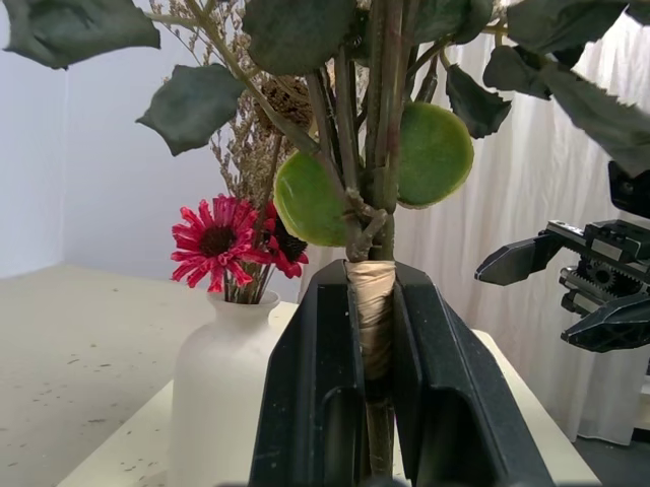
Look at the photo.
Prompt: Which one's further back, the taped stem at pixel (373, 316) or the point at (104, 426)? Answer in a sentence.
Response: The point at (104, 426) is further.

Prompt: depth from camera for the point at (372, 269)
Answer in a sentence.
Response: I'd say 8.4 cm.

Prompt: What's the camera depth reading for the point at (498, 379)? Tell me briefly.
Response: Depth: 6.3 cm.

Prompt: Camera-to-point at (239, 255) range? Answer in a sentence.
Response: Its depth is about 20.6 cm.

